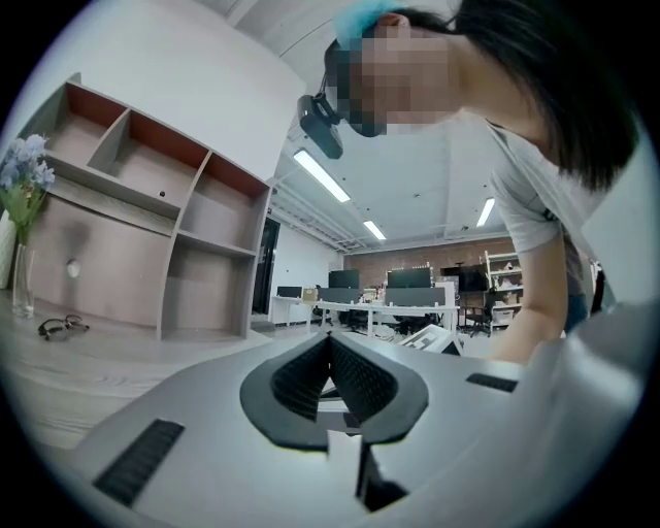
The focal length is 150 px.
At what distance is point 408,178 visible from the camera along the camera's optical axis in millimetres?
2076

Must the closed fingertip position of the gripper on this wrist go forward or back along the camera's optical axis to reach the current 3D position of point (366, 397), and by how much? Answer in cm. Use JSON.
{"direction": "back", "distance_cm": 3.9}

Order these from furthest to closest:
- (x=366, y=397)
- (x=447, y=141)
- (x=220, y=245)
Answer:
(x=447, y=141), (x=220, y=245), (x=366, y=397)

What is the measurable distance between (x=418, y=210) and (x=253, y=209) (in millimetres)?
3209

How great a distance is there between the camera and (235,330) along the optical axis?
1.484ft

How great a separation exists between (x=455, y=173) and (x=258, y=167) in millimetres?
2596

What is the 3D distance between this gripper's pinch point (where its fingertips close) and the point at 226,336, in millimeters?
455

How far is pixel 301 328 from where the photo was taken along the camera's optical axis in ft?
10.452

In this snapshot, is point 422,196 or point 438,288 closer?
point 438,288

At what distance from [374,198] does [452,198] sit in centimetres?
143.5

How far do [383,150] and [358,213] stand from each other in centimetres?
149.4

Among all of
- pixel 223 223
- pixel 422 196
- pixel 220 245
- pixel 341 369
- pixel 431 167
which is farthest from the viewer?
pixel 422 196

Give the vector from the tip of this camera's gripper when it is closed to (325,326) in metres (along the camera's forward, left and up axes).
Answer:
(3.324, 0.111, -1.408)

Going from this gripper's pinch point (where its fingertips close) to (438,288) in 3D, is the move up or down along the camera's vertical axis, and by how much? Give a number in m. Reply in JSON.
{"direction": "down", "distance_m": 0.245}

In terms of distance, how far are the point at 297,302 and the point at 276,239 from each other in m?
1.458

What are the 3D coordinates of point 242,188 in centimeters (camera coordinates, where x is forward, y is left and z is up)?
(51.2, 32.9, 28.4)

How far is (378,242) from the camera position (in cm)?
423.8

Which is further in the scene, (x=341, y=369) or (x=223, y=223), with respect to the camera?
(x=223, y=223)

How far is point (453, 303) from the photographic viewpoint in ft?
5.055

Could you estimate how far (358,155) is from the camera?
5.887 ft

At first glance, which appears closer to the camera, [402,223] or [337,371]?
[337,371]

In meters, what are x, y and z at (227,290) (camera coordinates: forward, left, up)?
(0.483, 0.357, -0.095)

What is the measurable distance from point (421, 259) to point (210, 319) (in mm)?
4339

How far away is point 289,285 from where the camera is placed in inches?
134.31

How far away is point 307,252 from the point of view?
3.874 meters

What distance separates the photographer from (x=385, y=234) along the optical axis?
401.3 centimetres

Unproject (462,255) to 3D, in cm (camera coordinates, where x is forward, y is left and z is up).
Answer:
(327.5, -339.2, 20.2)
